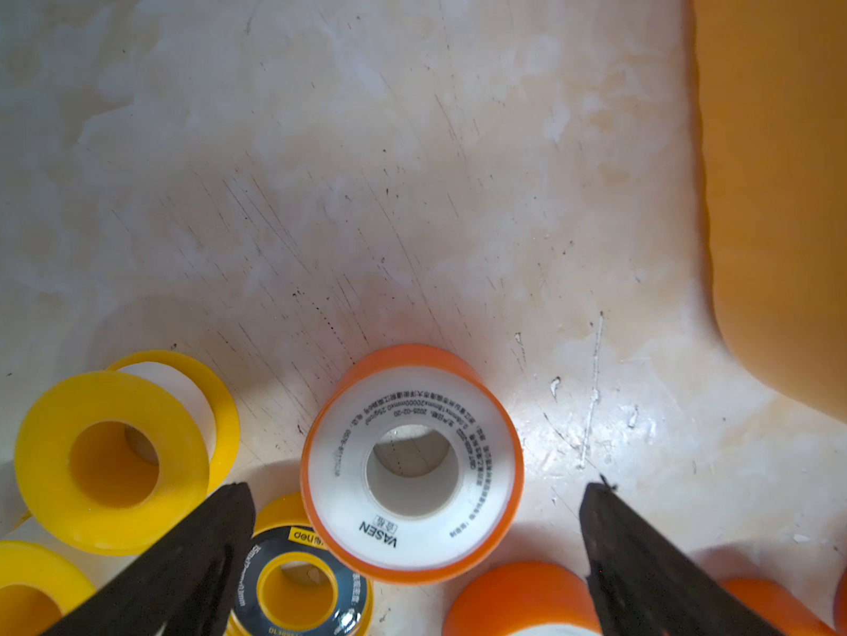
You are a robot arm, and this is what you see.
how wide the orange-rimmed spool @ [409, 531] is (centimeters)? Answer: About 7 centimeters across.
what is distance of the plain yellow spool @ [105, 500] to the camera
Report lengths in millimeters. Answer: Estimated at 111 millimeters.
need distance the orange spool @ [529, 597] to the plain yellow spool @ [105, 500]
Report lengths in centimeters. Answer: ~15 centimeters
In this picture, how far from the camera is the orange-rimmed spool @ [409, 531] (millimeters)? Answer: 116 millimeters, roughly.
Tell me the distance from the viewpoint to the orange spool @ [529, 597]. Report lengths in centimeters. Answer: It's 13 centimeters away.
